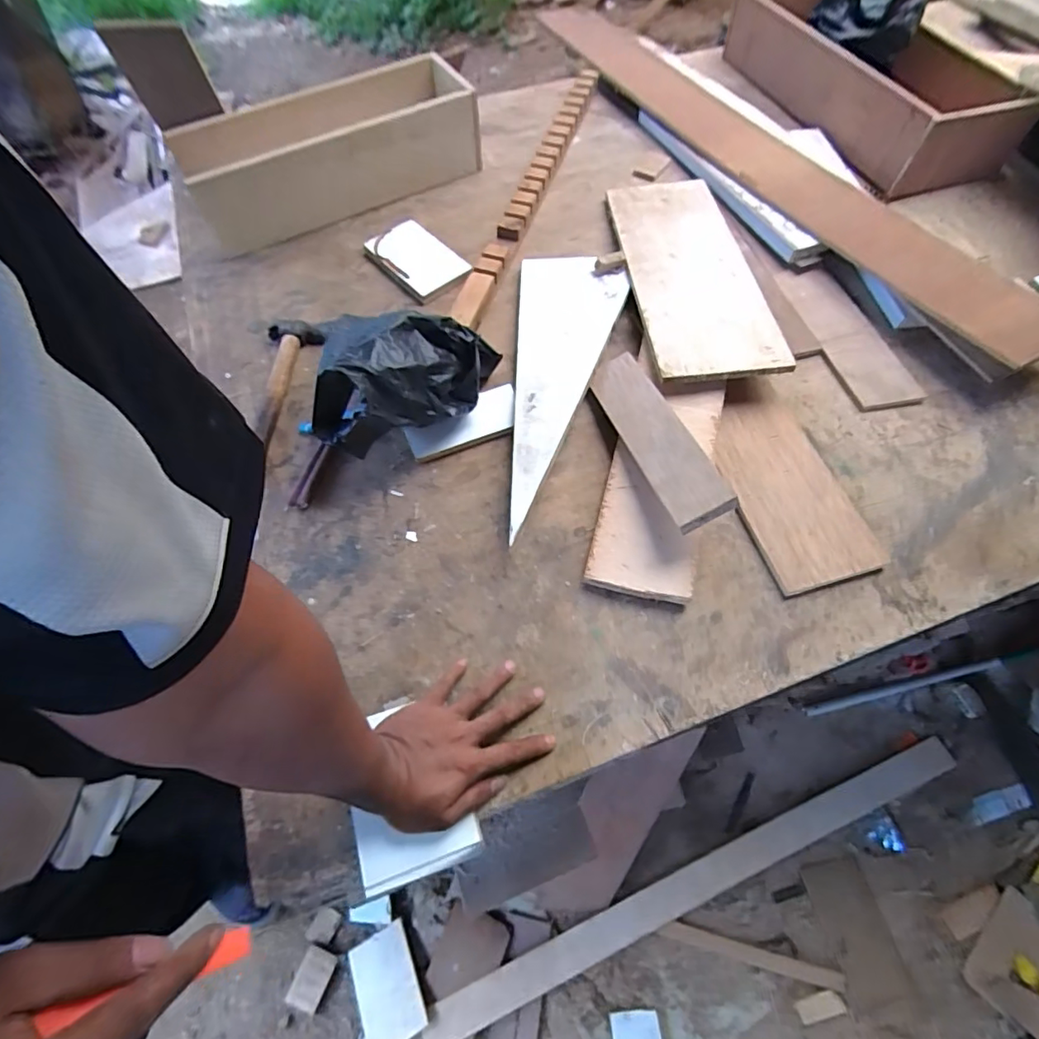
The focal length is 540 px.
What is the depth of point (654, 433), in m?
0.62
